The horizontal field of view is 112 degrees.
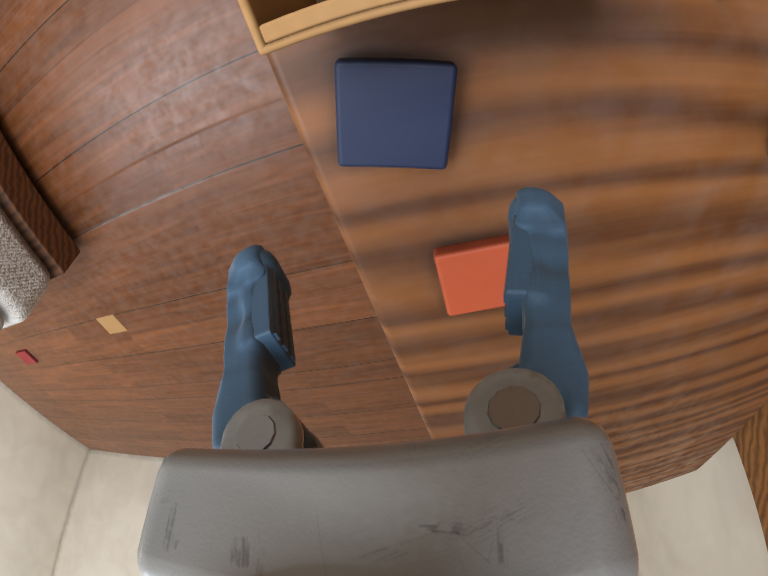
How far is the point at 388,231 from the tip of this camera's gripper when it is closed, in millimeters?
138

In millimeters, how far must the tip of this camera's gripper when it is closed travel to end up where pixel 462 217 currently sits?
139

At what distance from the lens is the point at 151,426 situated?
235.0cm

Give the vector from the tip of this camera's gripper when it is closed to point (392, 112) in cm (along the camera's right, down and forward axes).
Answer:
(0.2, -7.6, 6.7)

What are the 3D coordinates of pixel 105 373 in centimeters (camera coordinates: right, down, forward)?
(-165.0, 50.7, 187.6)

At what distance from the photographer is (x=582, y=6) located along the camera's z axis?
0.15 meters

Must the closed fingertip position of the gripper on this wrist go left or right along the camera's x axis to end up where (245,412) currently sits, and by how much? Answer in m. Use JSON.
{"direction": "left", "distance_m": 0.032}

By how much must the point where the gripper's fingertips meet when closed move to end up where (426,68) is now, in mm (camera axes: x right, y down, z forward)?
(19, -94, 50)

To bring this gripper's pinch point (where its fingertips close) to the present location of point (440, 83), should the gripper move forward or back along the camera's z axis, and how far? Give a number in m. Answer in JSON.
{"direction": "forward", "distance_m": 0.055}

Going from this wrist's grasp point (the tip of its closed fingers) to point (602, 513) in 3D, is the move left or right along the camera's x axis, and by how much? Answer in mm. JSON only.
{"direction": "right", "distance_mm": 23}

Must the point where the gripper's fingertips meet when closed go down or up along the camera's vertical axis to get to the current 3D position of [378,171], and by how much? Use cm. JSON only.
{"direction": "up", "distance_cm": 5.5}

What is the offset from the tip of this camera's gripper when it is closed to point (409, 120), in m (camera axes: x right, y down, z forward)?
(0.011, -0.073, 0.070)

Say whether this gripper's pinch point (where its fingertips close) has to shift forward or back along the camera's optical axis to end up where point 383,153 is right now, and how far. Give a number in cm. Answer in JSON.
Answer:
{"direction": "forward", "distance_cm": 8.4}

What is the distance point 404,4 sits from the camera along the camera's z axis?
0.08m

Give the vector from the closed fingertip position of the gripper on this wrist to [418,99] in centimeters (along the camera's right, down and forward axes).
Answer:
(1.5, -8.2, 6.2)

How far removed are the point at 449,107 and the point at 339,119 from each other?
0.190 ft

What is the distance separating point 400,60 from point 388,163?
5.9cm

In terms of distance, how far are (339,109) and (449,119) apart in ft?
0.19

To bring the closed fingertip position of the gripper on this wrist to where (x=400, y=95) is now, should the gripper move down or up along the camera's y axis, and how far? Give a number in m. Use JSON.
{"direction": "up", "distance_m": 0.083}

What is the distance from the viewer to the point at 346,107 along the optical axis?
0.19m
